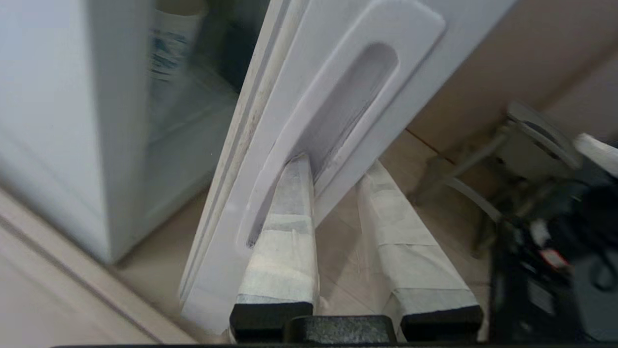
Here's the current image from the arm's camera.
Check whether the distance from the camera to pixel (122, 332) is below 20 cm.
No.
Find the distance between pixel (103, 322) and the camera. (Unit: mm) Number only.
273
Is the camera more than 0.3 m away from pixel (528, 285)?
Yes.
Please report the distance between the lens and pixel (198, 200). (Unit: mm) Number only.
396
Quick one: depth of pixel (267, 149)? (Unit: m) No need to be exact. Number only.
0.13
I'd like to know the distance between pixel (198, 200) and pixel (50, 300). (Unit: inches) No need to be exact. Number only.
7
